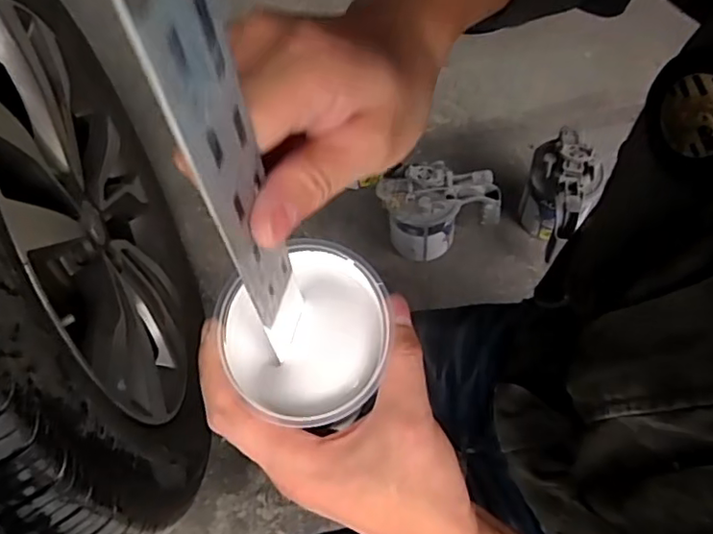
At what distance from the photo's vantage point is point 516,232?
1.014m

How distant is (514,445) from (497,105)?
2.494 ft

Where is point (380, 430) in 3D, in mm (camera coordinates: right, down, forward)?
(10, 71, 258)

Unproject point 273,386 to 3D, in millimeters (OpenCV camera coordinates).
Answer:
(-39, 56, 279)

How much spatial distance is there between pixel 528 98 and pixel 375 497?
0.989 m

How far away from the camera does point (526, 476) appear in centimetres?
49.8

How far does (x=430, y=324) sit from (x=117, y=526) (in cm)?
38.7

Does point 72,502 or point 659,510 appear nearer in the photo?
point 659,510

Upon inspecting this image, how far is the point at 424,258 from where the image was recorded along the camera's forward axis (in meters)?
0.992

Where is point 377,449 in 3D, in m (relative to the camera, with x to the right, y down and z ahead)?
(0.009, 0.079, 0.257)

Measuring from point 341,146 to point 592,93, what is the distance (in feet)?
3.351

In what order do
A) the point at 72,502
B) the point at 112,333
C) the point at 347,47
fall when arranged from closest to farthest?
1. the point at 347,47
2. the point at 72,502
3. the point at 112,333

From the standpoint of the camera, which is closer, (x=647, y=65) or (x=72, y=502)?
(x=72, y=502)

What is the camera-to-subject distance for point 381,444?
25.7 centimetres

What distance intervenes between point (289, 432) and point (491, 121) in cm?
96.4

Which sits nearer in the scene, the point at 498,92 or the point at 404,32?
the point at 404,32

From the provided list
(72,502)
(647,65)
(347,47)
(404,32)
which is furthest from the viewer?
(647,65)

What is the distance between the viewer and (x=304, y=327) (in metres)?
0.291

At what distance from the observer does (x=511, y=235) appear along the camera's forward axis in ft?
3.326

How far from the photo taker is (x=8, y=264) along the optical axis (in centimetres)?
41.1

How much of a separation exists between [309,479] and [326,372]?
0.157 ft

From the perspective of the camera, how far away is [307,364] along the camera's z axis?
0.281m

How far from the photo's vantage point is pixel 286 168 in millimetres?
203
